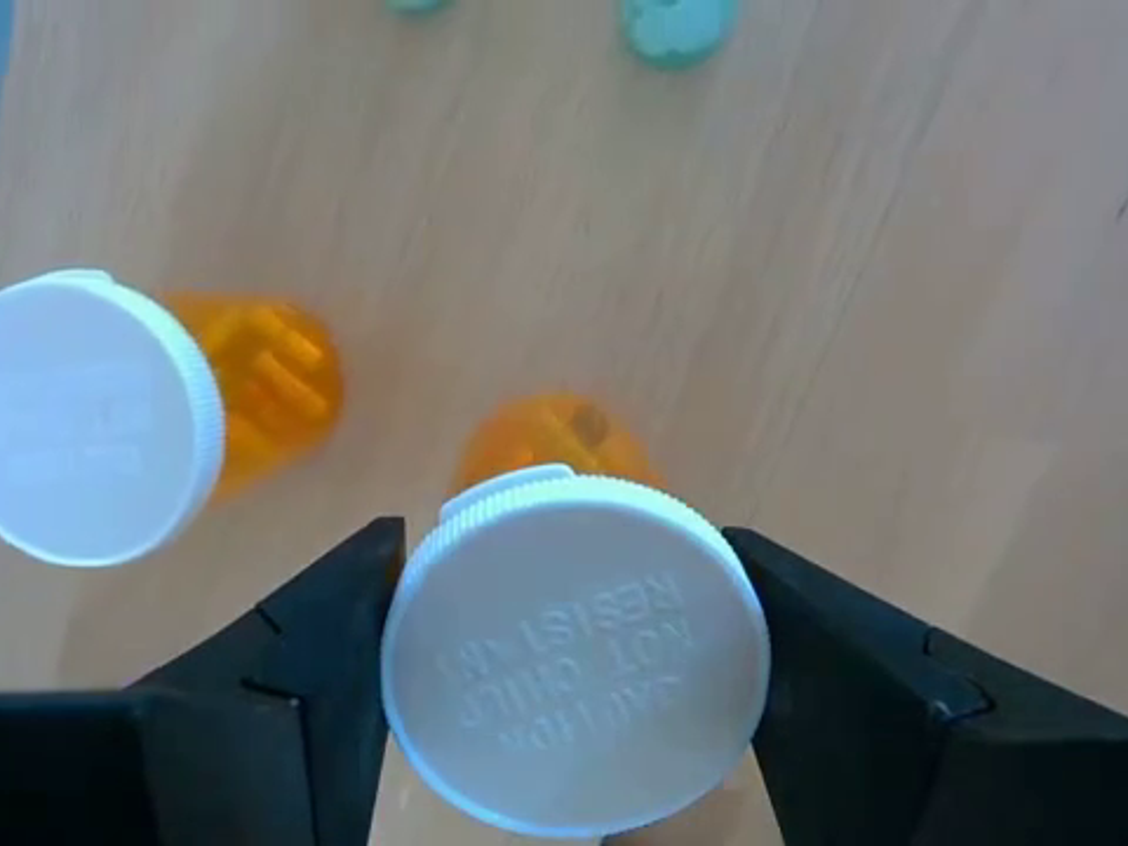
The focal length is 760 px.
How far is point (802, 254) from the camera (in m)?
0.155
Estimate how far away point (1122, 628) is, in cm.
29.8
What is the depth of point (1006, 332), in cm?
28.5
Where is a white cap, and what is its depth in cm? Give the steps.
Pixel: (579, 638)
Endpoints: (391, 613), (763, 703)
Apparent span = sqrt((763 - 391)^2 + (703 - 613)^2) = 383 px
True span ≈ 4.3 cm
Distance from the camera = focal length * true span / apparent span = 760 * 4.3 / 383 = 8.5 cm
